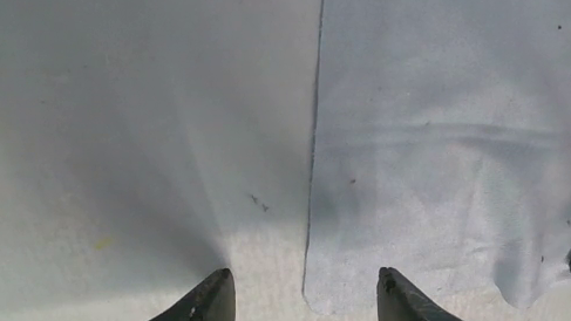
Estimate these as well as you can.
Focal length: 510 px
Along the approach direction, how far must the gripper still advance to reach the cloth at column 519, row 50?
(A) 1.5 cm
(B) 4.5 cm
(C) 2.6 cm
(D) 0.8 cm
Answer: (B)
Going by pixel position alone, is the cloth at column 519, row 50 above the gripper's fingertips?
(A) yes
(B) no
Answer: (A)
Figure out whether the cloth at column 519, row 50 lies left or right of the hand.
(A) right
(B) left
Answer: (A)
